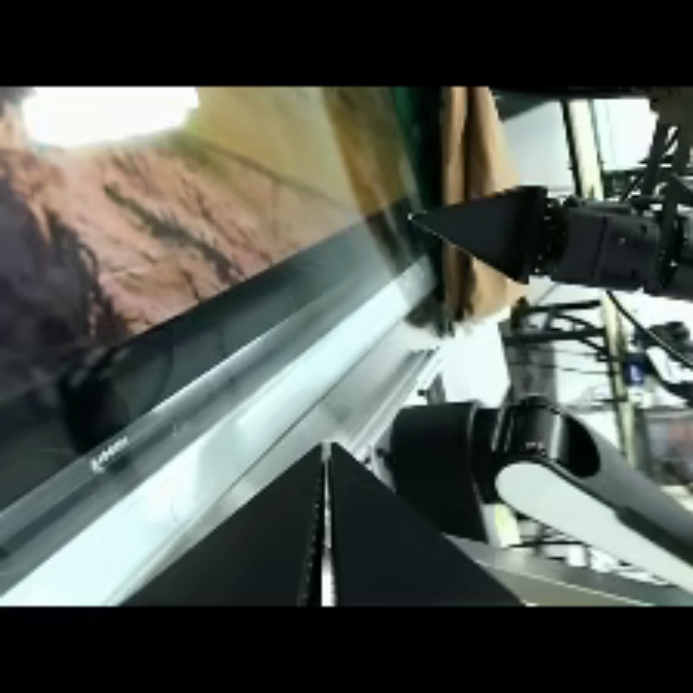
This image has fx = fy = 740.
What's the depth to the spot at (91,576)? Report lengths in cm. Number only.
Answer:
34.4
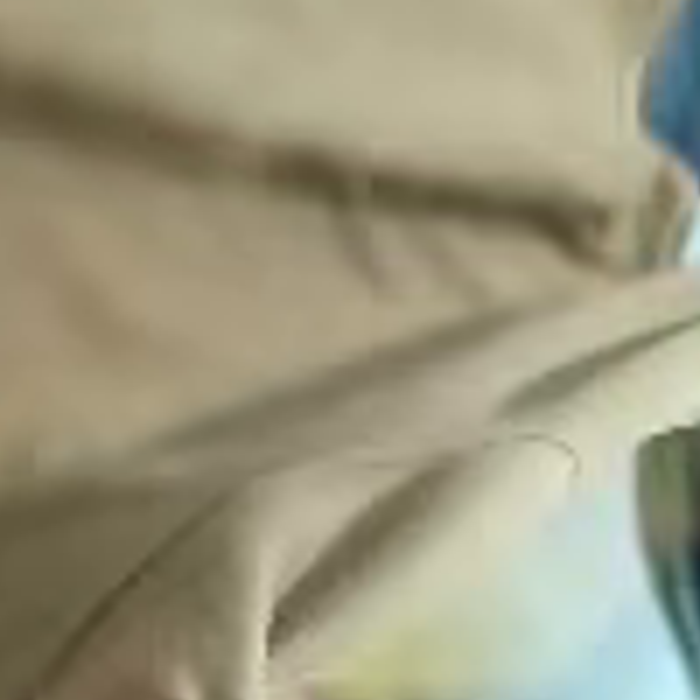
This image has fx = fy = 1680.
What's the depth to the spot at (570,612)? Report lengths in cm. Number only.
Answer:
75.9
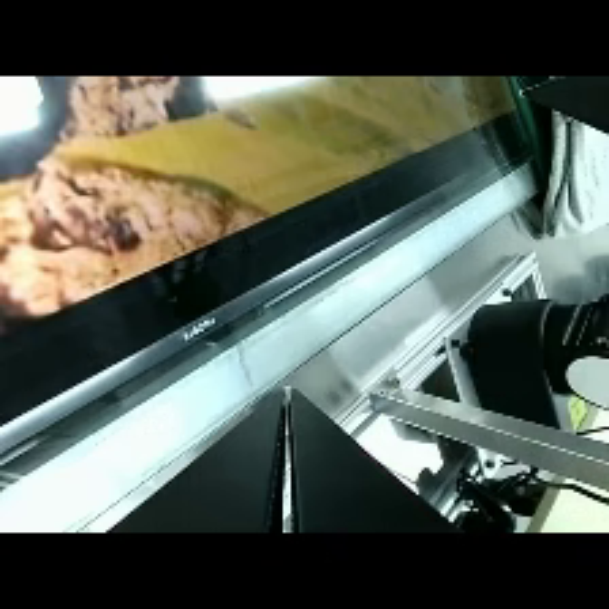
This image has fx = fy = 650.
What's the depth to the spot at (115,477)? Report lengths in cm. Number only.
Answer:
35.8
